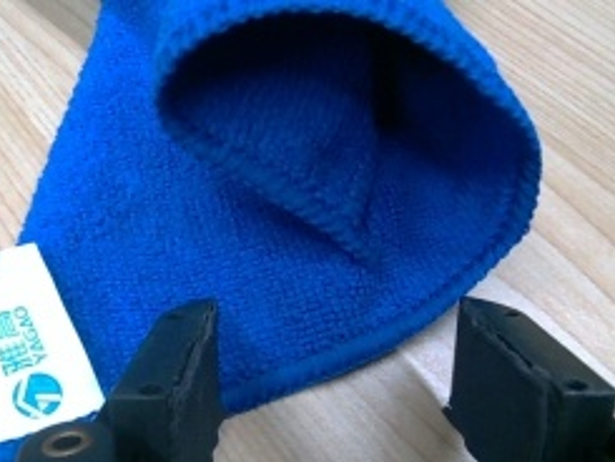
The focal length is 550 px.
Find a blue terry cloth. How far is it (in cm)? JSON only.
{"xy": [292, 174], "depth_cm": 11.0}
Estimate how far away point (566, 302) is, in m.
0.125
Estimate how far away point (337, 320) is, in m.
0.115
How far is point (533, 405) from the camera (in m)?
0.069
